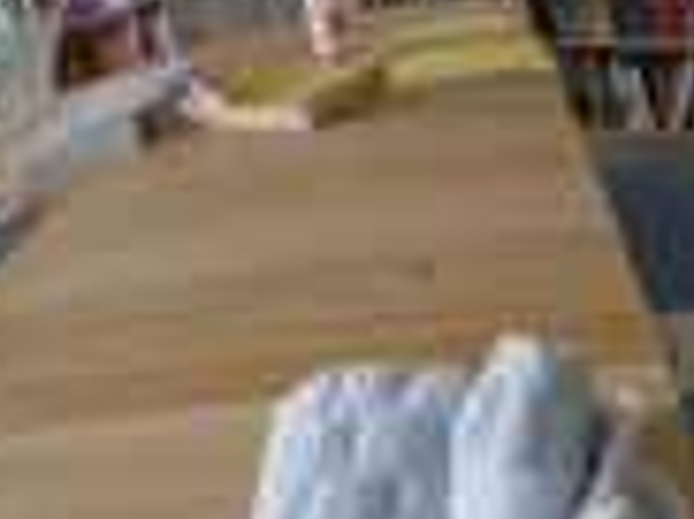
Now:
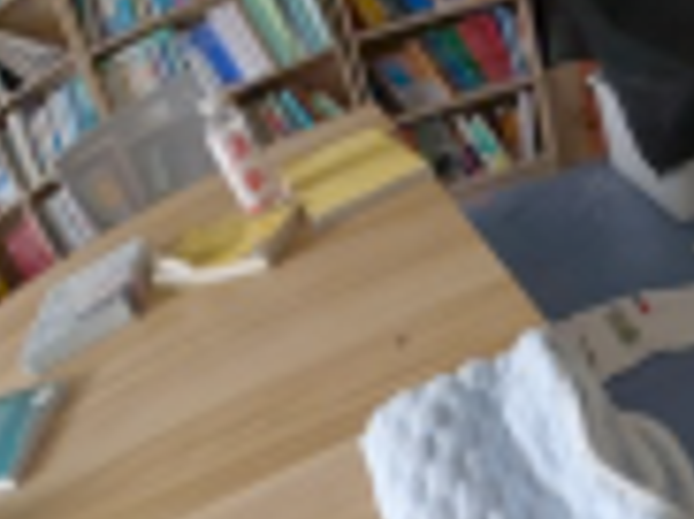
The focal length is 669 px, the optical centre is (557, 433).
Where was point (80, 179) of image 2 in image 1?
[186, 2]
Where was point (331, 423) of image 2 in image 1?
[270, 362]
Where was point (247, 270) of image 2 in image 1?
[285, 124]
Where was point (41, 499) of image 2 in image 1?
out of view
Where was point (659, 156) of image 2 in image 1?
out of view
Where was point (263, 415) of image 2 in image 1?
[197, 318]
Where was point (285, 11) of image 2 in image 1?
out of view
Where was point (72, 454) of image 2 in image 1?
out of view
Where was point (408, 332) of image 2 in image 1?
[439, 262]
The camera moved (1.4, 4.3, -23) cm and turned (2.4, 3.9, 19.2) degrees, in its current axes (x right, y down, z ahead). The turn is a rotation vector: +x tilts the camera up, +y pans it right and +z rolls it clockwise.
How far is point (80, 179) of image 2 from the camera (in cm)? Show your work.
In image 1: (186, 2)
Lens distortion: too large to triangulate
Depth by eye ~ 126.5 cm
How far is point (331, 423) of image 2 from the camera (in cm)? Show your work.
In image 1: (270, 362)
Lens distortion: too large to triangulate
Depth by eye ~ 57.3 cm
